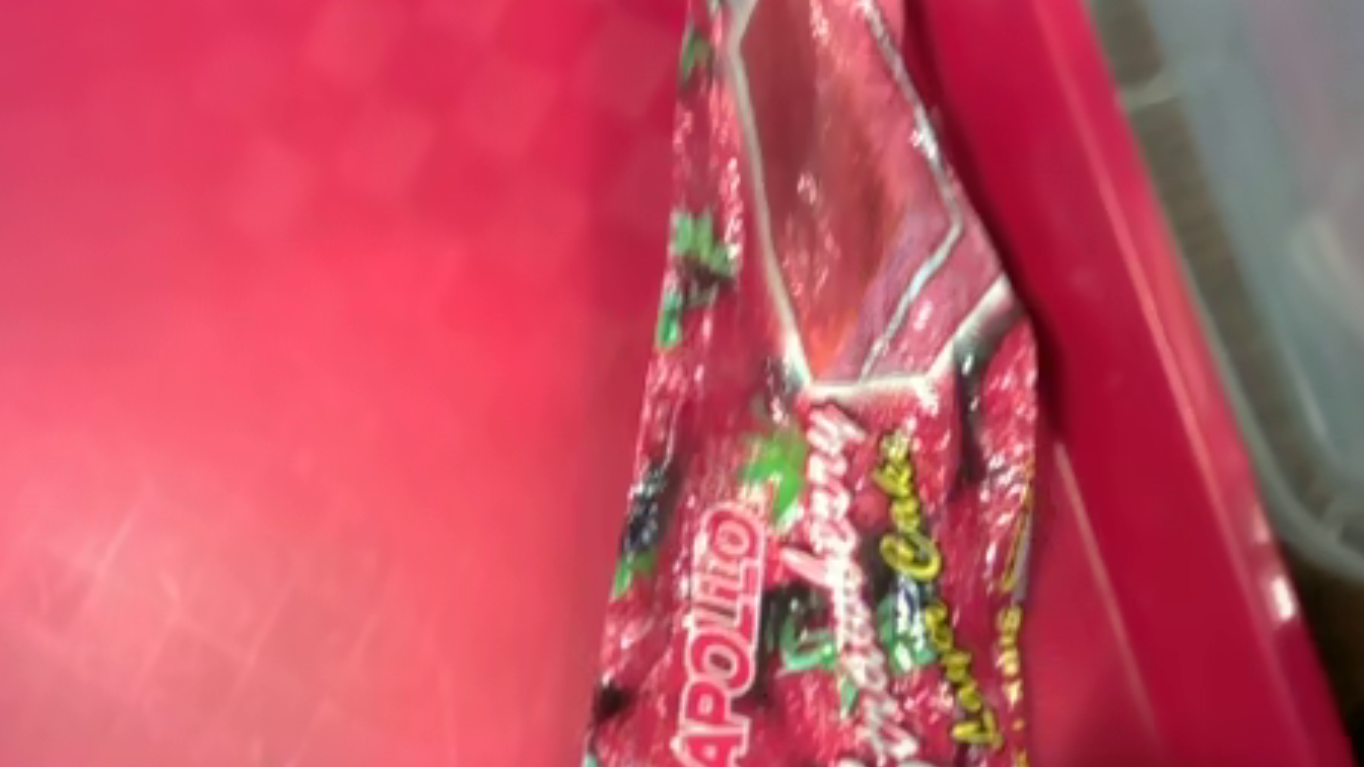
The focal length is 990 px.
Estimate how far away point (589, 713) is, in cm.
12.5
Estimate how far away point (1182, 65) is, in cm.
11.8
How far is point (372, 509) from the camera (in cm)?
13.0
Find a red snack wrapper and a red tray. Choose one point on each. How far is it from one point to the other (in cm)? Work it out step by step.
Red snack wrapper: at (811, 686), depth ≈ 11.7 cm
Red tray: at (229, 202), depth ≈ 13.6 cm
Gap across the image ≈ 10.2 cm
Depth gap = 13.6 − 11.7 = 1.9 cm
Total distance = √(gap across the image² + depth gap²) = √(10.2² + 1.9²) = 10.4 cm
